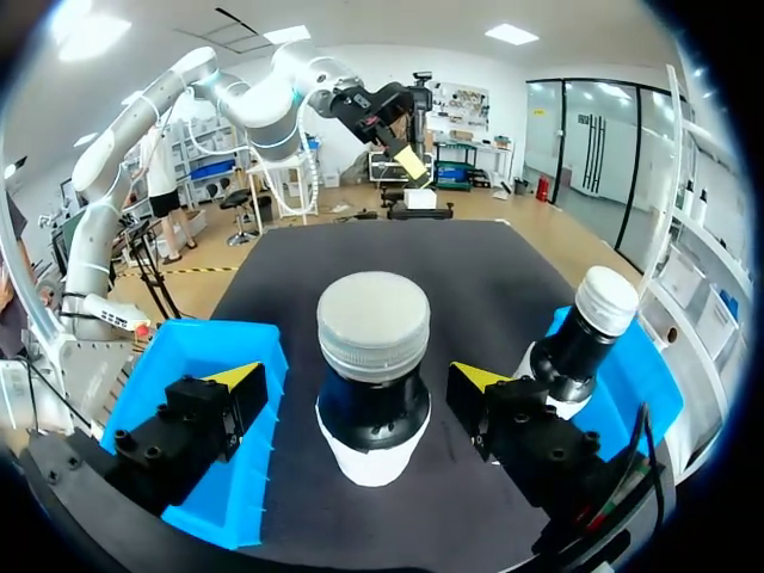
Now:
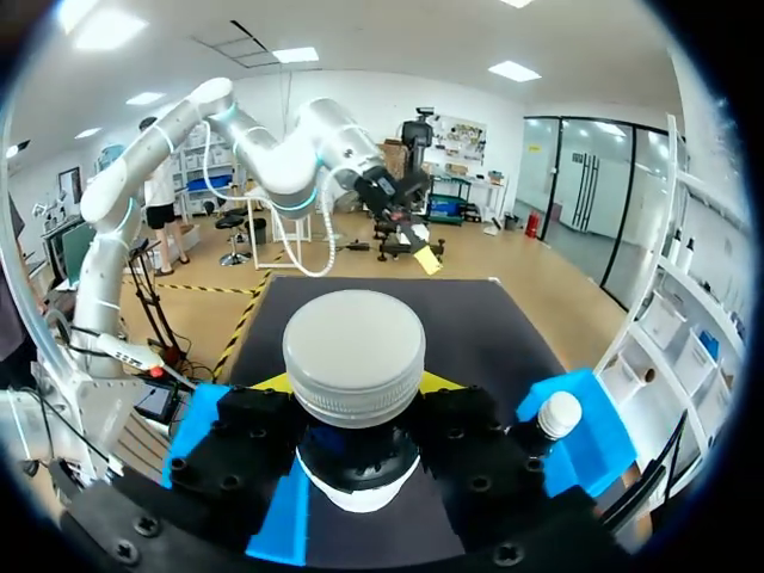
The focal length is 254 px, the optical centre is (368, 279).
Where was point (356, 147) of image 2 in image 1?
[330, 72]
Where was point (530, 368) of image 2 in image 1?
[549, 299]
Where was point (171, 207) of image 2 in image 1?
[175, 195]
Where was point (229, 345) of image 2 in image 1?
hidden
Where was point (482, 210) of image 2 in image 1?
[491, 176]
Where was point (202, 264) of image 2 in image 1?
[209, 247]
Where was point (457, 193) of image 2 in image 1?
[464, 159]
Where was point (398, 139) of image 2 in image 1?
hidden
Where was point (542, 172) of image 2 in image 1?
[549, 136]
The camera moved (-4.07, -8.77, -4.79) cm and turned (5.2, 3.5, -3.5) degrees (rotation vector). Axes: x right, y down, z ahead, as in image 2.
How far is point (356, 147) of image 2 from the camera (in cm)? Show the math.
Match in image 1: (330, 72)
Lens distortion: too large to triangulate
Depth: about 37.0 cm
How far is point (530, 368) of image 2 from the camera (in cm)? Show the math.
Match in image 1: (549, 299)
Lens distortion: too large to triangulate
Depth: about 42.4 cm
